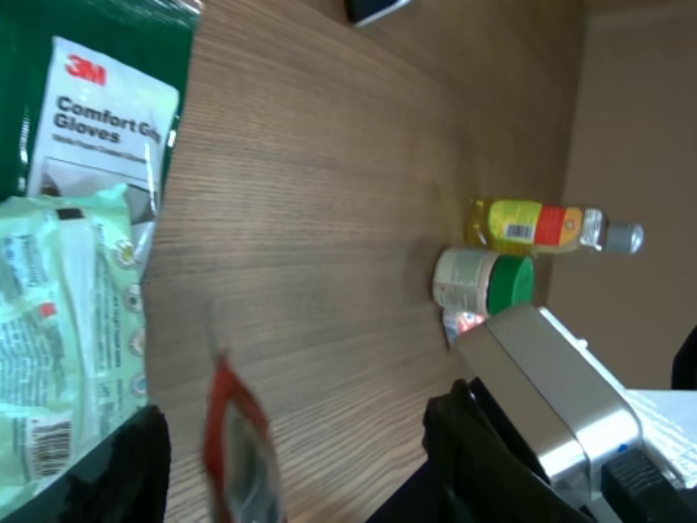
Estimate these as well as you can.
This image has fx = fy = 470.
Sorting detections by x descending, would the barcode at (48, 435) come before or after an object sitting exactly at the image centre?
After.
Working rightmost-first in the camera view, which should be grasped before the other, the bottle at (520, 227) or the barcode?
The bottle.
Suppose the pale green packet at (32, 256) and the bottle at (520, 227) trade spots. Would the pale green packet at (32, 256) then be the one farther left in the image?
No.
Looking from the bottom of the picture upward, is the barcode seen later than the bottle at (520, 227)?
No.
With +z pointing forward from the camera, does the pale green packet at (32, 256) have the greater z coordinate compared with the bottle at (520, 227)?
No.
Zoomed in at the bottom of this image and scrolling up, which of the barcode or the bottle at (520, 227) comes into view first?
The barcode.
